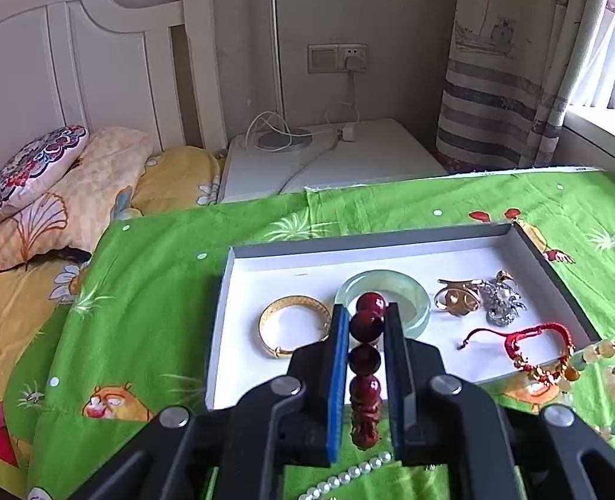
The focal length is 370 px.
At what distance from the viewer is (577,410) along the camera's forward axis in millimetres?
198

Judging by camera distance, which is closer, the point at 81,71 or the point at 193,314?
the point at 193,314

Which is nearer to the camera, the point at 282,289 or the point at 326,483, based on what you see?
the point at 326,483

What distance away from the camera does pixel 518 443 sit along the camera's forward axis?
0.061 m

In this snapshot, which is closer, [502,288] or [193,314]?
[502,288]

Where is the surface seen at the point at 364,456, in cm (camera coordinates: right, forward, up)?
(3.2, 20.9, -13.5)

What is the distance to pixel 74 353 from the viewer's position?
285 mm

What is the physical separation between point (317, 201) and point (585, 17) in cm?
56.0

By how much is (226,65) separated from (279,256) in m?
0.818

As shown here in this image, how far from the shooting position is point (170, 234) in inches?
16.48

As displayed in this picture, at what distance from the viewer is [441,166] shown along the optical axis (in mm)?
824

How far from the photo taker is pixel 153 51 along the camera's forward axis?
84.6cm

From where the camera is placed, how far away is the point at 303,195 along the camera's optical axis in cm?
45.9

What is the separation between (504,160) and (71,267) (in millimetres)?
1034

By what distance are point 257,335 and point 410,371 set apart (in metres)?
0.223

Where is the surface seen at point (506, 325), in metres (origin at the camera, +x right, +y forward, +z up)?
(0.165, 0.270, -0.067)

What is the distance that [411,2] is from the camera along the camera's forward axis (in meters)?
0.862

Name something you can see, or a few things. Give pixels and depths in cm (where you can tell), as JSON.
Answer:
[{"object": "nightstand", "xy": [333, 163], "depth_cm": 85.7}, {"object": "dark red bead bracelet", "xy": [367, 358]}, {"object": "white headboard", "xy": [54, 74]}]
